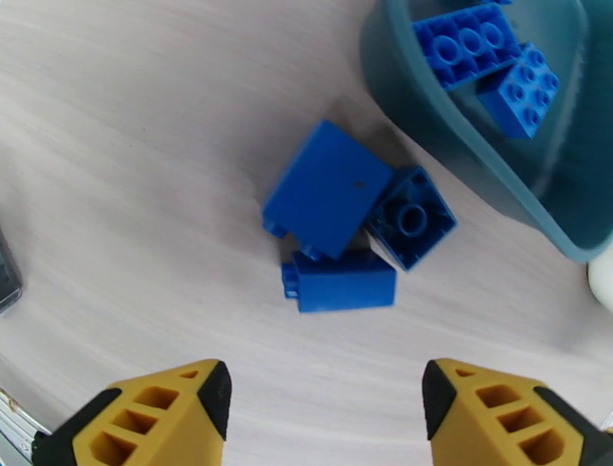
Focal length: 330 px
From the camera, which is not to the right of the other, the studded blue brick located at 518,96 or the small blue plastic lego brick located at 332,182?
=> the small blue plastic lego brick
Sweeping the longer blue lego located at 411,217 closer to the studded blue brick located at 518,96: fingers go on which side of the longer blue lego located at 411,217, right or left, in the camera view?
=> left
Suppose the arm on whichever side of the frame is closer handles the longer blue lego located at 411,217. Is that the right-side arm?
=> yes
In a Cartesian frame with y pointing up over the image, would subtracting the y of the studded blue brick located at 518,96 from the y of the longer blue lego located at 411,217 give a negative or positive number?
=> negative
